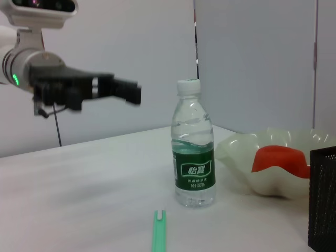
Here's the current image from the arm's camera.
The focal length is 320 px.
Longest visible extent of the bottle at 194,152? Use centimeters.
18 centimeters
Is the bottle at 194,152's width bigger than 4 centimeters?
Yes
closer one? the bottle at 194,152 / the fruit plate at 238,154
The bottle
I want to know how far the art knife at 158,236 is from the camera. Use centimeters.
37 centimeters
